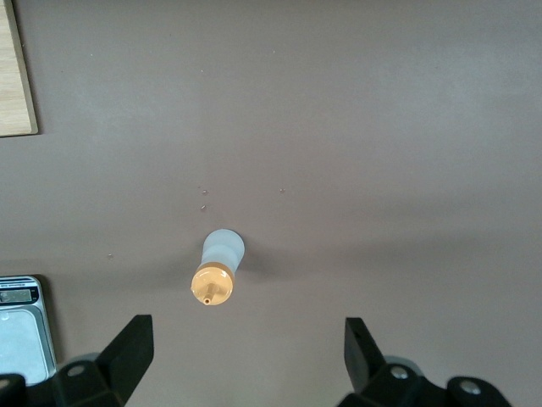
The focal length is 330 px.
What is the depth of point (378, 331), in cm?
60.8
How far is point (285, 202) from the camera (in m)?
0.561
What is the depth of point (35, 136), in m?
0.536
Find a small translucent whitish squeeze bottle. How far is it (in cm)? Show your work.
Position in the image: (223, 254)
Edges: (201, 262), (234, 272)
Size in pixels = √((234 - 201)² + (272 - 262)²) = 34 px
Actual size ≈ 4.7 cm
Distance from the camera = focal length × actual size / size in pixels = 330 × 4.7 / 34 = 45.6 cm
